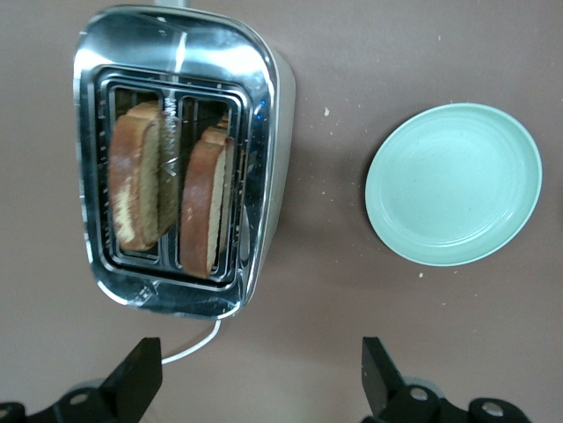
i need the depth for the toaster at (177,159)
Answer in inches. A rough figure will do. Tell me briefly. 10 in.
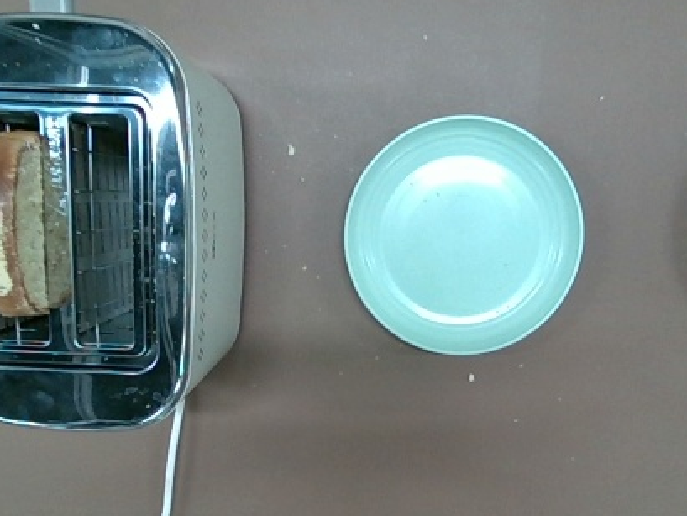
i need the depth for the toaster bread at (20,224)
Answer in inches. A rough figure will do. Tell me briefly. 14 in.
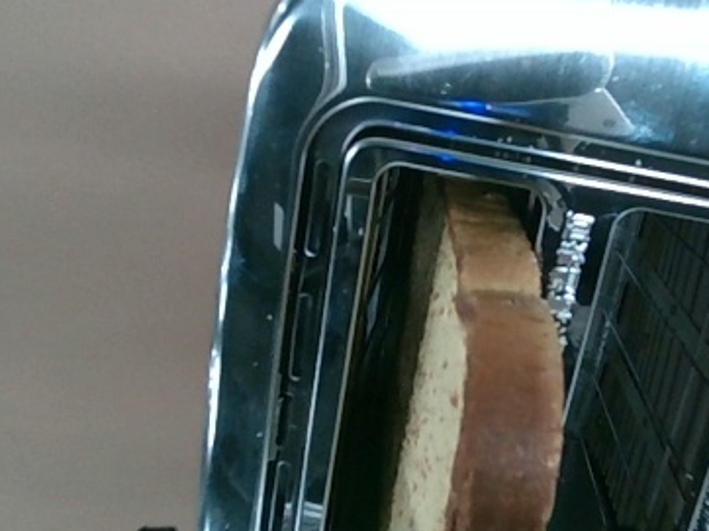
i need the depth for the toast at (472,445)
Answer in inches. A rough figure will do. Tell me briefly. 5 in.
